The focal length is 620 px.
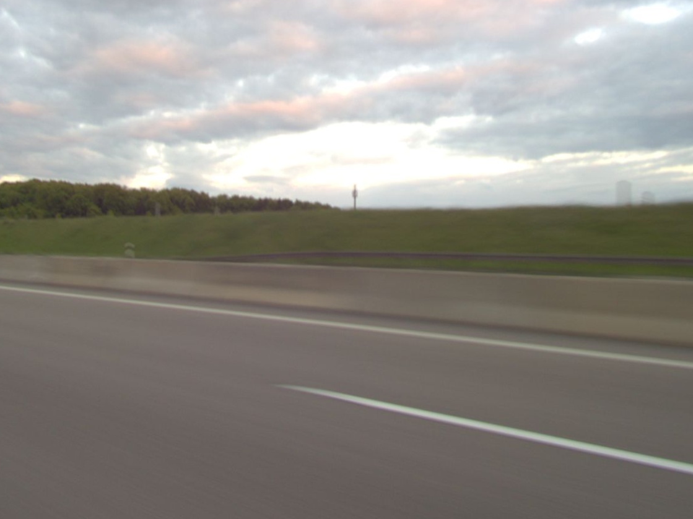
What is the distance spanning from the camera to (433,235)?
120ft

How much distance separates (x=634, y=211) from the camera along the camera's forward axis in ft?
106

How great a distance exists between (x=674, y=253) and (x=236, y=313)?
77.6ft

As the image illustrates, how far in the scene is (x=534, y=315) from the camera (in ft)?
31.7

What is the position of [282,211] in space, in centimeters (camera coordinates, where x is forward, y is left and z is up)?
(4656, 494, 352)

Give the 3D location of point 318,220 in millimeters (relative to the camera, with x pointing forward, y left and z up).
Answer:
(42699, 1983, 2612)

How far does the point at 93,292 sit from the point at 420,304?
9.33 metres

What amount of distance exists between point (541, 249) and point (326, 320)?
23.4m

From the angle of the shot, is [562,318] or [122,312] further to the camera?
[122,312]

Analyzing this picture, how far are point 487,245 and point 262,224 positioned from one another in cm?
1774

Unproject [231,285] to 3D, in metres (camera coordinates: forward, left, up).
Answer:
(13.20, 2.49, -0.55)

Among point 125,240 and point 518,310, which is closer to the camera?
point 518,310

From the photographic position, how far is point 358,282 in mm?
11453

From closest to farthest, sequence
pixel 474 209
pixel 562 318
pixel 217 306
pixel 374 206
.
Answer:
pixel 562 318 < pixel 217 306 < pixel 474 209 < pixel 374 206

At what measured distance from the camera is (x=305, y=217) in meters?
43.9

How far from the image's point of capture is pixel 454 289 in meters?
10.4

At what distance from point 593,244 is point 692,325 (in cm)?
2363

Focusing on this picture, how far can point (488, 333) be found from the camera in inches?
375

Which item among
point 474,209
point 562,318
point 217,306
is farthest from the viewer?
point 474,209

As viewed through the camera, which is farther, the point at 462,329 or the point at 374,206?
the point at 374,206

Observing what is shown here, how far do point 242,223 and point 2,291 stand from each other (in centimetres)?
3032

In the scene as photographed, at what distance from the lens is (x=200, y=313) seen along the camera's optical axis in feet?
37.9

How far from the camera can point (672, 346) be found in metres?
8.51
